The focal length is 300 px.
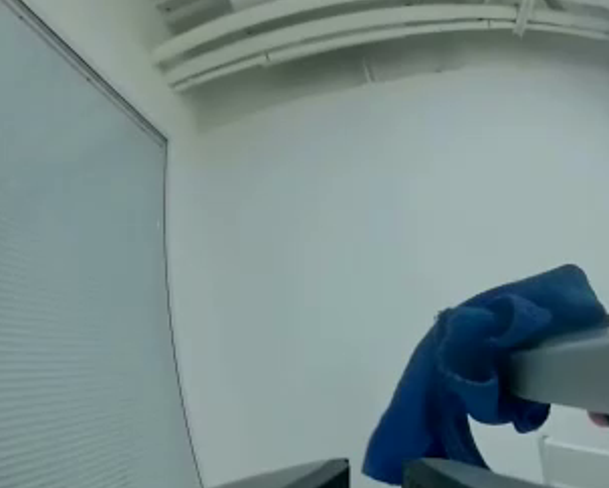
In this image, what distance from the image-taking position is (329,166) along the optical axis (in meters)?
1.498

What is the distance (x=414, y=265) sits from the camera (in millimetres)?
1234

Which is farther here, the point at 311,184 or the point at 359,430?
the point at 311,184

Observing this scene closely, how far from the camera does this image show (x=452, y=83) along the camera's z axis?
5.109ft

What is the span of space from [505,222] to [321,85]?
124.8cm

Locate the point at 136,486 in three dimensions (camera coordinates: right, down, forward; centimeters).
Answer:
(-58.8, 72.9, 75.0)

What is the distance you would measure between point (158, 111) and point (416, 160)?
1343 mm

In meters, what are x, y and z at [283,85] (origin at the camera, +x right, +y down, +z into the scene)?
(-0.145, -0.926, 1.772)

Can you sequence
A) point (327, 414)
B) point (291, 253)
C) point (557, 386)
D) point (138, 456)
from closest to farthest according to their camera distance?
point (557, 386), point (138, 456), point (327, 414), point (291, 253)

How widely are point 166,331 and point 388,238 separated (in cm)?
101.6

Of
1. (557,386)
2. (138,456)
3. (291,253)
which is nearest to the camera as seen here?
(557,386)

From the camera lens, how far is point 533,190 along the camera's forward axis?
1.234 meters

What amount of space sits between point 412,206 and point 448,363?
1.311 m

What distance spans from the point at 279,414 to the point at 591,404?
48.15 inches

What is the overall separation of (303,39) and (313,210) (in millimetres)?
1010

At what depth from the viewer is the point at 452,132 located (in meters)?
1.439

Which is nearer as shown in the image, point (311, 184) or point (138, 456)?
point (138, 456)

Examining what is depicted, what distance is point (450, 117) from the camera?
4.833 feet

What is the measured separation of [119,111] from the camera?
49.30 inches

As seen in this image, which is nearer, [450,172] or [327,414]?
[327,414]

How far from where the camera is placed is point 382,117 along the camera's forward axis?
1.555 meters

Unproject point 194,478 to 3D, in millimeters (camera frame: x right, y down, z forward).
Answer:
(-487, 895, 982)

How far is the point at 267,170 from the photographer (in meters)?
1.554
